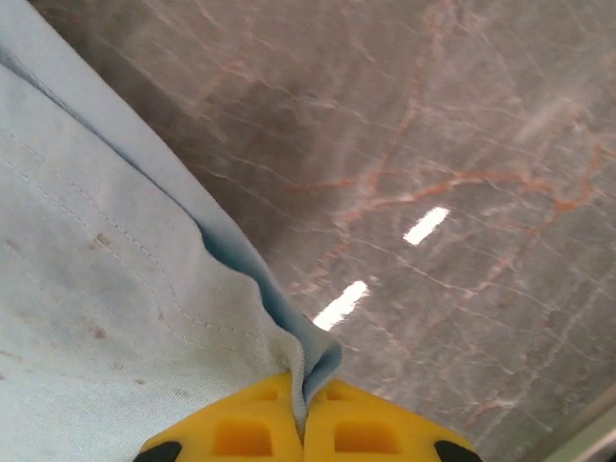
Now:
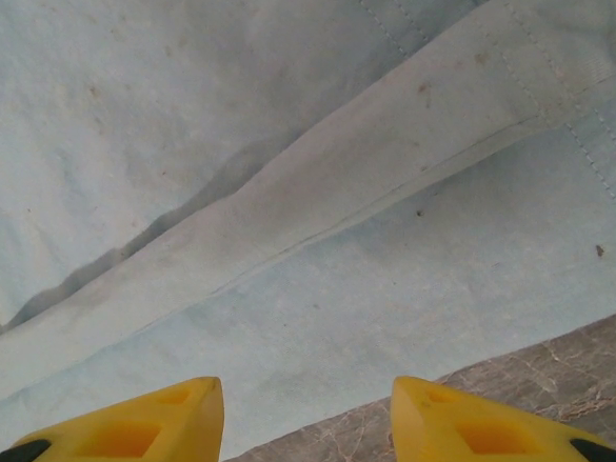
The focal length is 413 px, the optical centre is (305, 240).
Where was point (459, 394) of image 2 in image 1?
on the gripper
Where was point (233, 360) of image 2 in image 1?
out of view
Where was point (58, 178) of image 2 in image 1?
out of view
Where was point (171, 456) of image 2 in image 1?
on the gripper
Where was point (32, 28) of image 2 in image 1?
out of view
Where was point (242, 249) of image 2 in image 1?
out of view
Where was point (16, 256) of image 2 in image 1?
out of view
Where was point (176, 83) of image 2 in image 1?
out of view
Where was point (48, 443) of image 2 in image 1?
on the gripper
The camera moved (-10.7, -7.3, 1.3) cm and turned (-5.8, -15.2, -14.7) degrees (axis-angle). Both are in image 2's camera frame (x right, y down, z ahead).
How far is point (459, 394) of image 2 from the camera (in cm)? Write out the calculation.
In image 1: it moves with the camera, so can't triangulate
Depth by eye ≈ 8.0 cm
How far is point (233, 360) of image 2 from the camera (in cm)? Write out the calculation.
In image 1: out of view, so can't triangulate
Depth by eye ≈ 16.5 cm
